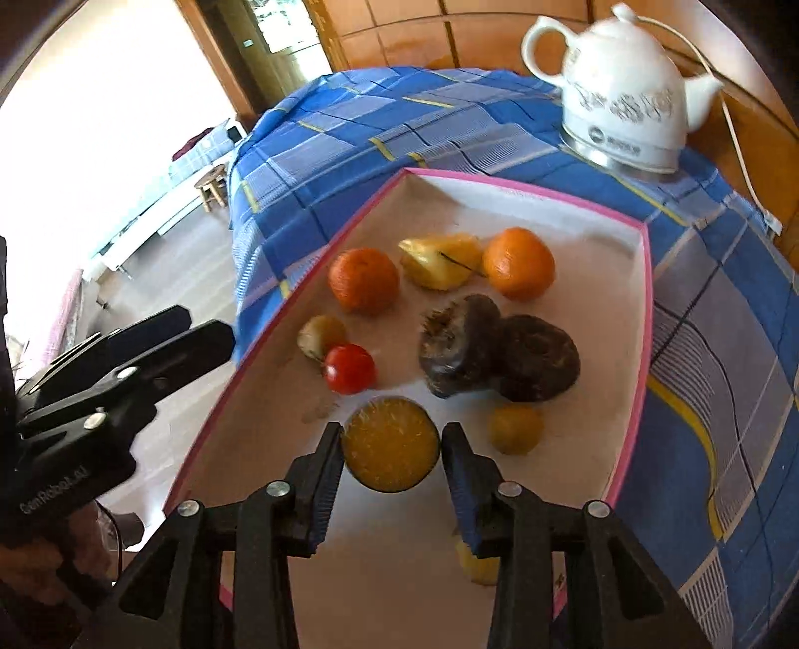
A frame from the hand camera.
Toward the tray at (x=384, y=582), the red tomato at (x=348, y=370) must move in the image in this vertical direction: down.
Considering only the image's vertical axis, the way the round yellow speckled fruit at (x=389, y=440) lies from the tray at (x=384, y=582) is up.
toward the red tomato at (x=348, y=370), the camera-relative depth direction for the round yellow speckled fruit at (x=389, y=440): farther
